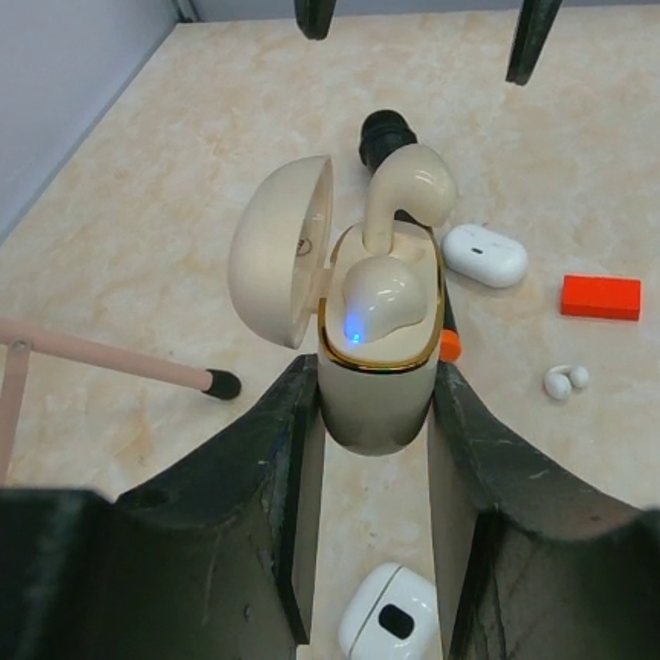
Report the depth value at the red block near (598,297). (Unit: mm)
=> 439mm.
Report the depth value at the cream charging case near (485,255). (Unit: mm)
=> 467mm.
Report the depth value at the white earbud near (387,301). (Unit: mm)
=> 114mm.
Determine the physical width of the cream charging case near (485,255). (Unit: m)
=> 0.037m.
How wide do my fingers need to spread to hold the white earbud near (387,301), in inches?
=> 0.6in.
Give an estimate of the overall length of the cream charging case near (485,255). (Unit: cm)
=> 6.4cm.
